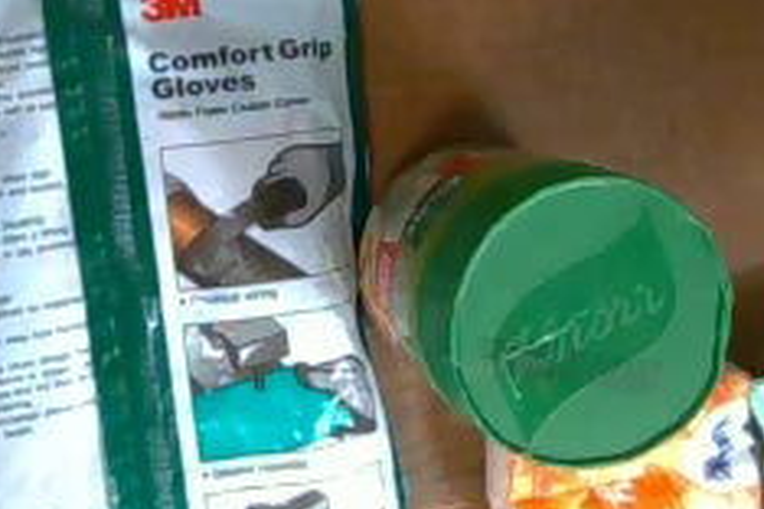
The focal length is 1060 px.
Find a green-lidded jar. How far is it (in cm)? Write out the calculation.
Location: (546, 282)
Edge pixels: (497, 439), (588, 166)
Size in pixels = √((588 - 497)² + (439 - 166)²) = 288 px
Physical size ≈ 6.1 cm
Depth = focal length × physical size / size in pixels = 1060 × 6.1 / 288 = 22.5 cm
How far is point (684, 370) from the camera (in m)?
0.233
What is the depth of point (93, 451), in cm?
28.2
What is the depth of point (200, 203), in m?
0.281
